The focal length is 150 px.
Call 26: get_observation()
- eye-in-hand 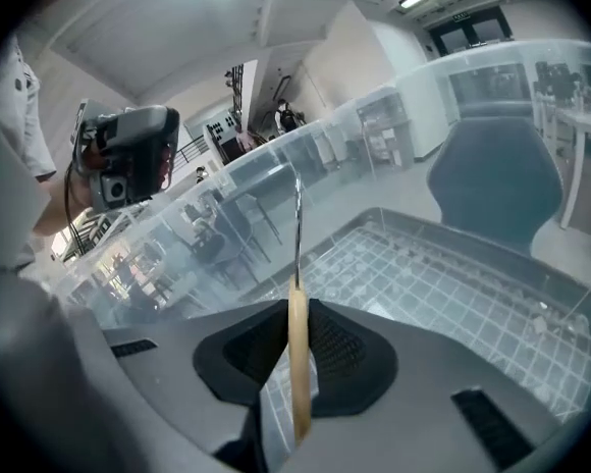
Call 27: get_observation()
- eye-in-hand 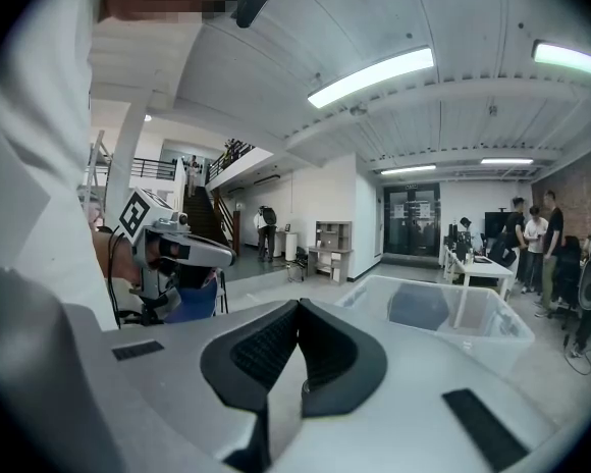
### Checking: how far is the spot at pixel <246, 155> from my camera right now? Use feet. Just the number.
12.1

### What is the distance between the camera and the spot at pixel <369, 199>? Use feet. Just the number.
12.0

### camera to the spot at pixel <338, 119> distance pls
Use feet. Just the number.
6.1

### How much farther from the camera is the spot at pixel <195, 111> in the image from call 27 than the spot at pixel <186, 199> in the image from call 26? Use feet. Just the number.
4.3

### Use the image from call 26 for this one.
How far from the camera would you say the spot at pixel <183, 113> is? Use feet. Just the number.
15.1

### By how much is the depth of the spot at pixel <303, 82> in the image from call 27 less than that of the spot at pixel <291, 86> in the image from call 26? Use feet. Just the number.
6.0

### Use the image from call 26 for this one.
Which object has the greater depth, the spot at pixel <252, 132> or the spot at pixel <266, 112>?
spot at pixel <252, 132>

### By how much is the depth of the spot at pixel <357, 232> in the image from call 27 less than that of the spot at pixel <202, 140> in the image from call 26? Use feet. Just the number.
9.9

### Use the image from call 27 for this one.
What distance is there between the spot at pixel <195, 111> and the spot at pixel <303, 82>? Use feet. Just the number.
5.1

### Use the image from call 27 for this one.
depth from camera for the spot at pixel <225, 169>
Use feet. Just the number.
15.6

